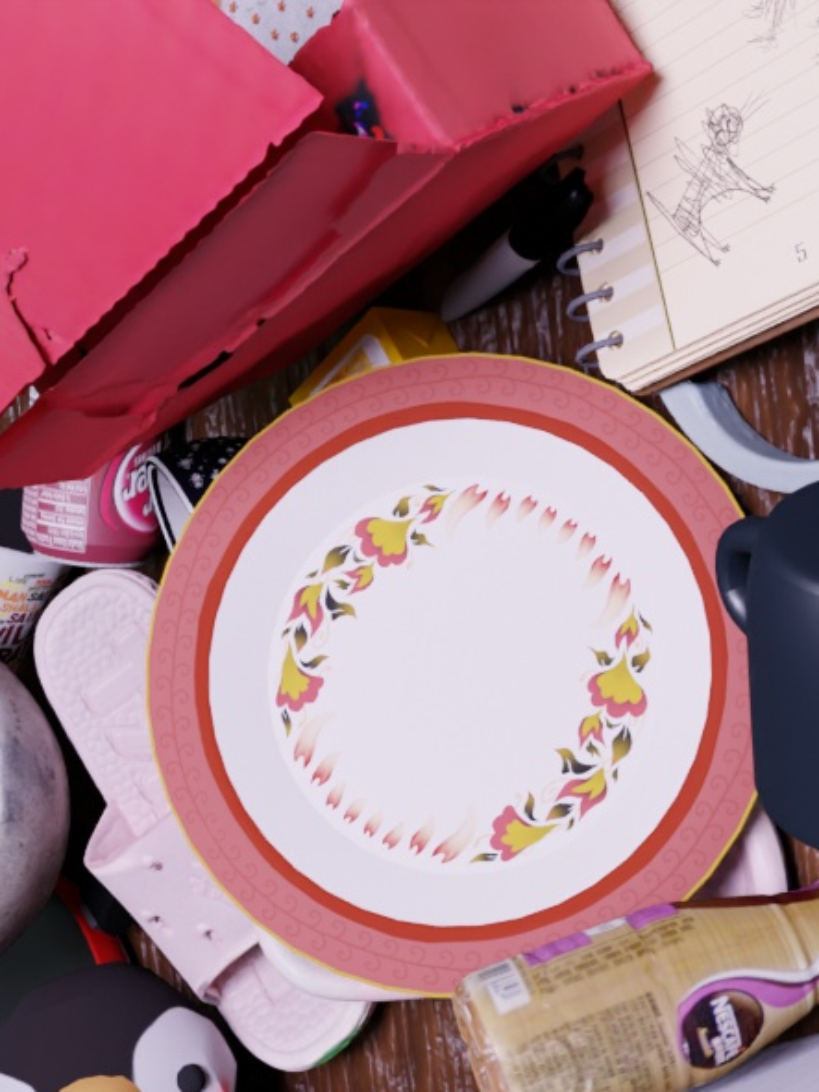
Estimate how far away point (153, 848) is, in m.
0.697
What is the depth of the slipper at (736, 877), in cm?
64.1
